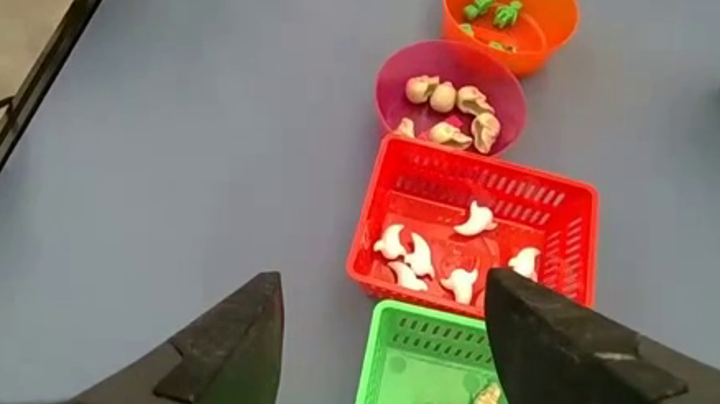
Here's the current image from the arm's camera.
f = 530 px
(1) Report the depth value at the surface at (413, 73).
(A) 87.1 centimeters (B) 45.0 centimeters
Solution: B
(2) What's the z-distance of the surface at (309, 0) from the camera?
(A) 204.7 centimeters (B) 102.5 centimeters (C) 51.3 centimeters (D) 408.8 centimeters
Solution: C
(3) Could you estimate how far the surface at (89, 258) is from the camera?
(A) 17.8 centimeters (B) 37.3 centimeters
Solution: B
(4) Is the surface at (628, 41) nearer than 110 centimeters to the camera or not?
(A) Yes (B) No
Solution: A
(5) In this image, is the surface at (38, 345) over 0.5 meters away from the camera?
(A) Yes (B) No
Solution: B
